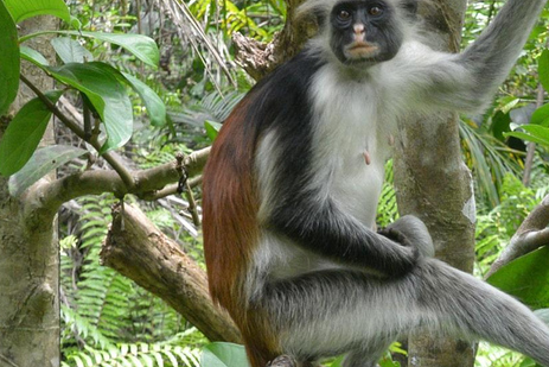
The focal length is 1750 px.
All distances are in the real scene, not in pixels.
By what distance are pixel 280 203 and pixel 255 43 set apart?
2771 millimetres

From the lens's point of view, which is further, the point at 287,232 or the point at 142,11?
the point at 142,11

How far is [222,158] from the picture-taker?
5487mm

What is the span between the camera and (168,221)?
40.4 feet

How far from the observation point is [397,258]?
531 centimetres

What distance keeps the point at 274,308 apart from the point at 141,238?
1.09 meters

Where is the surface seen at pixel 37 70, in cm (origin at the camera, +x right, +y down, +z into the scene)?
(-75, -36, 560)

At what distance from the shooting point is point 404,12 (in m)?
6.24

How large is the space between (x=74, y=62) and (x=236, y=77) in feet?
26.6

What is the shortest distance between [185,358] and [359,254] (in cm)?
628

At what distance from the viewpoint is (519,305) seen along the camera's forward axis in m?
5.00

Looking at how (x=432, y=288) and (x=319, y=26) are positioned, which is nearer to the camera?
(x=432, y=288)

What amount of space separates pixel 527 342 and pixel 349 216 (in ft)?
2.84

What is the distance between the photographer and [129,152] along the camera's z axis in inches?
543

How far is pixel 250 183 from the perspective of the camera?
5433mm

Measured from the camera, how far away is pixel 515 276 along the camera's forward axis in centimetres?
491

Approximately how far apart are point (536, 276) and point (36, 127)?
1467 mm

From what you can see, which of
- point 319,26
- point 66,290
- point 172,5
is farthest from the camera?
point 66,290

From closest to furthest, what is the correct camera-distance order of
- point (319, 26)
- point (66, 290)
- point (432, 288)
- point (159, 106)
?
1. point (159, 106)
2. point (432, 288)
3. point (319, 26)
4. point (66, 290)

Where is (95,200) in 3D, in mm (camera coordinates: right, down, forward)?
(-1352, 125, 13314)

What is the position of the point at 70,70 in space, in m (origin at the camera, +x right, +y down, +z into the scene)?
(-0.49, -0.27, 4.22)

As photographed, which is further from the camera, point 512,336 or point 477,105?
point 477,105

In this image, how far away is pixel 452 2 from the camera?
17.6ft
